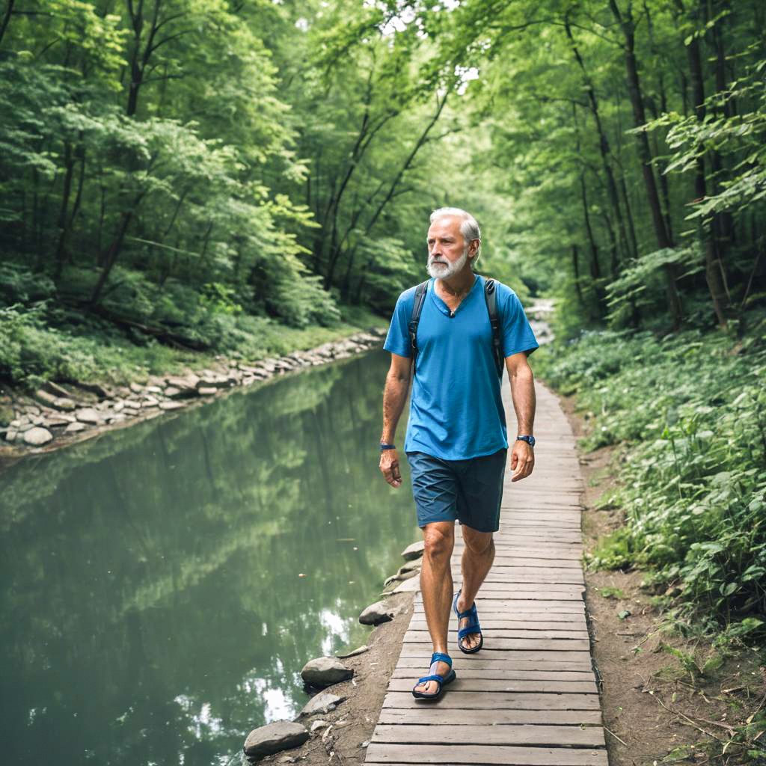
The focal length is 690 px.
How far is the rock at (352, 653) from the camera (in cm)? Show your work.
Endpoints: (339, 659), (369, 647)
True span ~ 20.6 cm
Apparent span = sqrt((369 - 339)**2 + (659 - 647)**2) = 32 px
Distance from the camera = focal length * true span / apparent span = 690 * 20.6 / 32 = 444.2 cm
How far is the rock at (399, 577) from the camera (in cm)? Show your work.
Endpoints: (384, 588), (419, 569)
True span ~ 33.0 cm
Apparent span = sqrt((419 - 384)**2 + (588 - 569)**2) = 40 px
Distance from the camera = focal length * true span / apparent span = 690 * 33.0 / 40 = 569.2 cm
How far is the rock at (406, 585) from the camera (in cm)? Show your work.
Endpoints: (393, 592), (419, 581)
True span ~ 21.9 cm
Apparent span = sqrt((419 - 393)**2 + (592 - 581)**2) = 28 px
Distance from the camera = focal length * true span / apparent span = 690 * 21.9 / 28 = 539.7 cm
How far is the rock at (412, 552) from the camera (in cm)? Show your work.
Endpoints: (401, 555), (423, 547)
True span ~ 21.3 cm
Apparent span = sqrt((423 - 401)**2 + (555 - 547)**2) = 23 px
Distance from the camera = focal length * true span / apparent span = 690 * 21.3 / 23 = 639.0 cm
